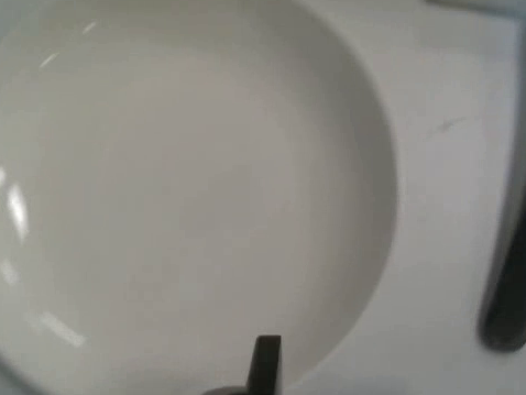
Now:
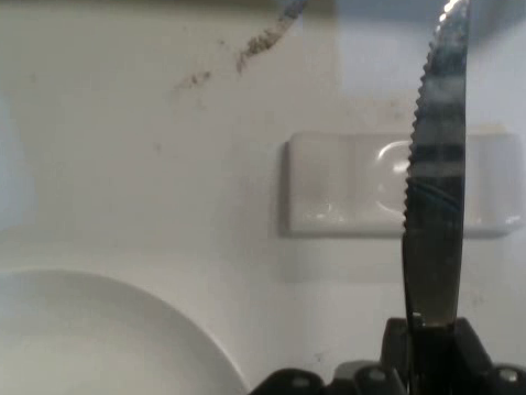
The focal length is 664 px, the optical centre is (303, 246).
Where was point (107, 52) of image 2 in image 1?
out of view
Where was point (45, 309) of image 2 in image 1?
[196, 22]
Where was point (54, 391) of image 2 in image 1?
[190, 107]
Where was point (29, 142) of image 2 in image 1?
out of view
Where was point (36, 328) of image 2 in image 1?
[184, 41]
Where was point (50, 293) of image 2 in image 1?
[204, 4]
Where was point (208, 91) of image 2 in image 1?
out of view
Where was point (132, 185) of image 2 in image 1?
out of view
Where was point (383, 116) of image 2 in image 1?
out of view
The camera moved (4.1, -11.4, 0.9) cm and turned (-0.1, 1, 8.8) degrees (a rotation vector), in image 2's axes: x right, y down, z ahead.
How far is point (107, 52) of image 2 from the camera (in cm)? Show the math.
Same point in image 1: out of view, so can't triangulate
Depth ≈ 30.0 cm
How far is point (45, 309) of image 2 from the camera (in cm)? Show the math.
Same point in image 1: (196, 22)
Lens distortion: small
Without the rotation = (196, 22) rotated by (0.1, -1, -8.8) degrees = (151, 40)
Disparity in y = 40 - 309 = -269 px
Pixels from centre = 40 - 246 = -206 px
Depth = (focal length × move down - pixels from centre × move ahead) / disparity = (664 × (-11.4) - (-206) × 0.9) / (-269) = (-7569.6 - (-185.4)) / (-269) = -7384.2 / (-269) = 27.5 cm
